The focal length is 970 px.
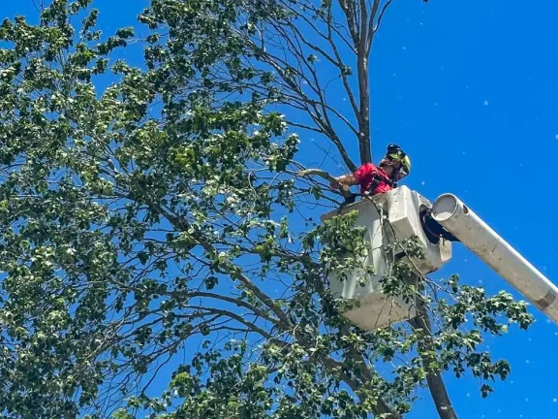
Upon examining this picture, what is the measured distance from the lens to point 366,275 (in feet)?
28.8

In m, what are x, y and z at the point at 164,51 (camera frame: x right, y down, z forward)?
(-1.33, -1.82, 11.30)

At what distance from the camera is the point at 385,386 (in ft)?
29.3

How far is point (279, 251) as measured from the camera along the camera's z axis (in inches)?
375

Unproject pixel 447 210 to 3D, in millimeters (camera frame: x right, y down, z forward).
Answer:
(1485, 13, 8567)

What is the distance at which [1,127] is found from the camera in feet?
33.5

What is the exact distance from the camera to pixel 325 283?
9497 millimetres

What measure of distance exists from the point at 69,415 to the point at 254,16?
5241 mm

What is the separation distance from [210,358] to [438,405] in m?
2.49

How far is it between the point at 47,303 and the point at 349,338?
301cm

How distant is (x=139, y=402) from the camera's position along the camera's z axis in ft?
31.7

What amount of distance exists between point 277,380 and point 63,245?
239 cm

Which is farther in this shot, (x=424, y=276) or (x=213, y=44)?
(x=213, y=44)

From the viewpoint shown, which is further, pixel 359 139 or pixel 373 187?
pixel 359 139

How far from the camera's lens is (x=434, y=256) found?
8933mm

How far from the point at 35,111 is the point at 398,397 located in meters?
4.62

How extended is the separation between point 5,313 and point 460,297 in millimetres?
4383

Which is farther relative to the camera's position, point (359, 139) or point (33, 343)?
point (359, 139)

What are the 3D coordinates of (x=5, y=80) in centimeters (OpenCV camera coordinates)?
(-289, -136, 1034)

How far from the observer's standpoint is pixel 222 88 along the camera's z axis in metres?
11.3

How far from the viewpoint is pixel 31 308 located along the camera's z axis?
9424 millimetres
